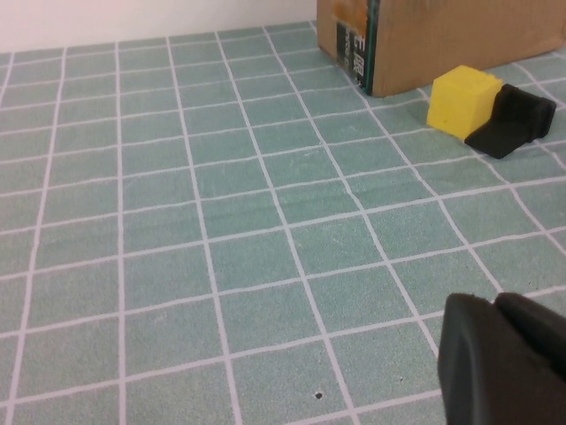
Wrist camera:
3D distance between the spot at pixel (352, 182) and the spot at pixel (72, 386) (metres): 0.210
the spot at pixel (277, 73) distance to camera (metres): 0.500
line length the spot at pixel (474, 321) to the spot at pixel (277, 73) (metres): 0.437
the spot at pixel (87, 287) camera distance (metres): 0.305
